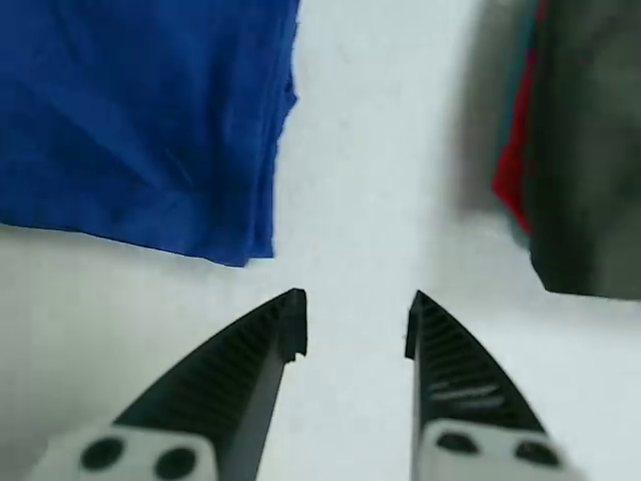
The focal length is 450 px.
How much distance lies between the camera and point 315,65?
22.7cm

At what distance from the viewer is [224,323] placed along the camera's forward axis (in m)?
0.228

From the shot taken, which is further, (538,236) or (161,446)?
(538,236)

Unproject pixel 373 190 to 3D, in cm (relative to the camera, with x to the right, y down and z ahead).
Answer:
(2.2, -2.6, 23.0)

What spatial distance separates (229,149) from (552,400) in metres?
0.210

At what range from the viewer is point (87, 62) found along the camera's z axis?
216mm

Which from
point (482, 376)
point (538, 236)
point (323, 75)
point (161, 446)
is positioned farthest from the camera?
point (323, 75)

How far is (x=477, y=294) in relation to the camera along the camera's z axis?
0.236 m

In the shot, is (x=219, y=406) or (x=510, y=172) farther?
(x=510, y=172)

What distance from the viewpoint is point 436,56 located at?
0.230 metres

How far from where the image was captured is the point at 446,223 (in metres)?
0.233

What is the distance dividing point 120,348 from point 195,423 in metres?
0.164

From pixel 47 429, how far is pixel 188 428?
0.634 ft

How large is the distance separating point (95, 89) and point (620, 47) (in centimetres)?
23.2

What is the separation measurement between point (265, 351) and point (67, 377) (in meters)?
0.171

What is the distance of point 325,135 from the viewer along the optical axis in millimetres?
228

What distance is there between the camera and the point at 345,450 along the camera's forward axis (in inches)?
9.26

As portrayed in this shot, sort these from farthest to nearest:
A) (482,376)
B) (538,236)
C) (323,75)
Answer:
(323,75)
(538,236)
(482,376)

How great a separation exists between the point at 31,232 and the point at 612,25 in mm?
277

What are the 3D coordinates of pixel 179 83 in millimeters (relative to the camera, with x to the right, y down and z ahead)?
(-71, -74, 213)

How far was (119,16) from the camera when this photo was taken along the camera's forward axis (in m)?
0.211

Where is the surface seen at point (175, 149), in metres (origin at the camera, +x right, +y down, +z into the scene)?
(-0.075, -0.044, 0.219)

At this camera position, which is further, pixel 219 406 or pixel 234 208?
pixel 234 208
